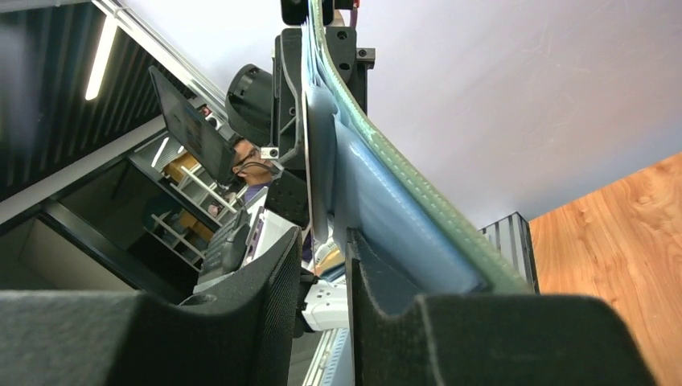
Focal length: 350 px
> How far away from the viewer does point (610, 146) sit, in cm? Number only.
56.0
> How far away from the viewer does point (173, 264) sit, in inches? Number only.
177.2
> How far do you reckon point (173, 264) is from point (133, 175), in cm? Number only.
125.5
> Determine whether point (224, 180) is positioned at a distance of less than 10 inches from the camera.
Nope
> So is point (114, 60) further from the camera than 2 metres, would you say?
Yep
